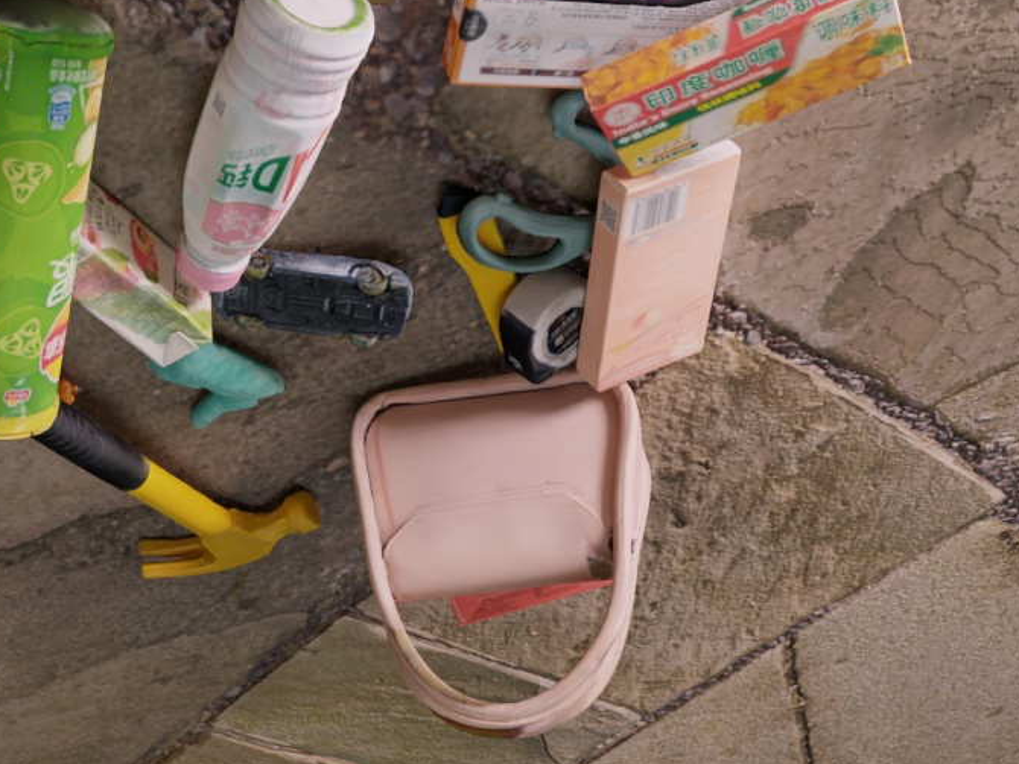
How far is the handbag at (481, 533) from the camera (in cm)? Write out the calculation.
Edges: (500, 376), (500, 737)
Physical size ≈ 22.7 cm
Size in the image = 737 - 376 = 361 px
Focal length ≈ 1400 px
Depth = focal length · physical size / size in the image = 1400 · 22.7 / 361 = 88.0 cm
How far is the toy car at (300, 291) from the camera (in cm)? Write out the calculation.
Edges: (213, 293), (401, 330)
Physical size ≈ 11.6 cm
Size in the image = √((401 - 213)² + (330 - 293)²) = 192 px
Depth = focal length · physical size / size in the image = 1400 · 11.6 / 192 = 84.6 cm
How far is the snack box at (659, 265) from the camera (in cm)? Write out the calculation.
Edges: (733, 142), (597, 390)
Physical size ≈ 17.1 cm
Size in the image = √((733 - 597)² + (390 - 142)²) = 283 px
Depth = focal length · physical size / size in the image = 1400 · 17.1 / 283 = 84.6 cm
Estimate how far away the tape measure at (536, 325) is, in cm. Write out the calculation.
Edges: (541, 272), (541, 382)
Physical size ≈ 6.9 cm
Size in the image = 382 - 272 = 110 px
Depth = focal length · physical size / size in the image = 1400 · 6.9 / 110 = 87.8 cm
